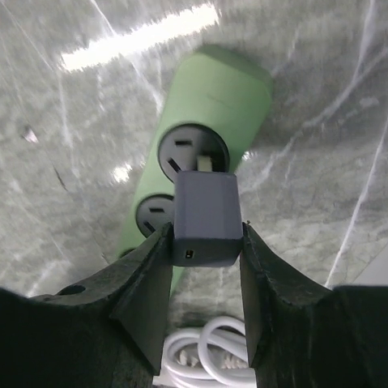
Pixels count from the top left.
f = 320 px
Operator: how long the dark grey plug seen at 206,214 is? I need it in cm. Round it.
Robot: Around 4 cm
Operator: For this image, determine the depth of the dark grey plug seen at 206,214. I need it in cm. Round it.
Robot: Around 13 cm
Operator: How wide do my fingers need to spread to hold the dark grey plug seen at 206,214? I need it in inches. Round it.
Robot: Around 1 in
